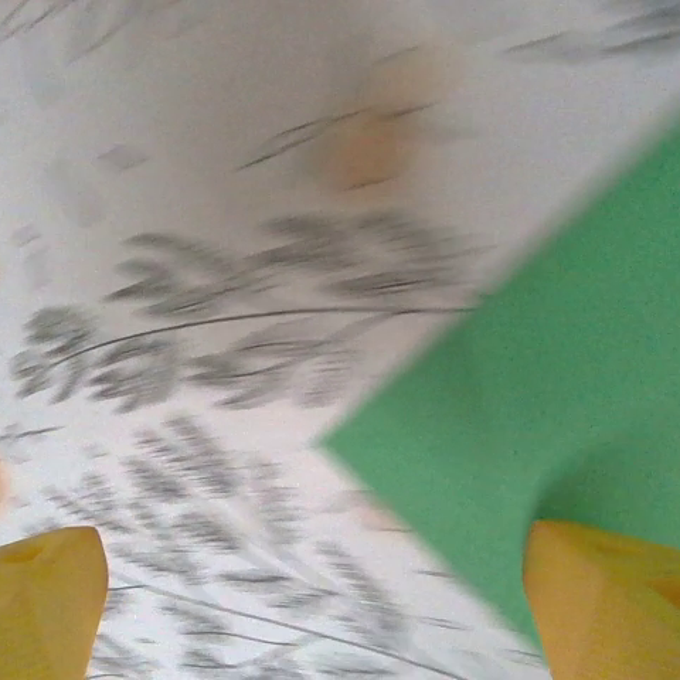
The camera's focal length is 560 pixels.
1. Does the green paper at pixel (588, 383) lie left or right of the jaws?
Right
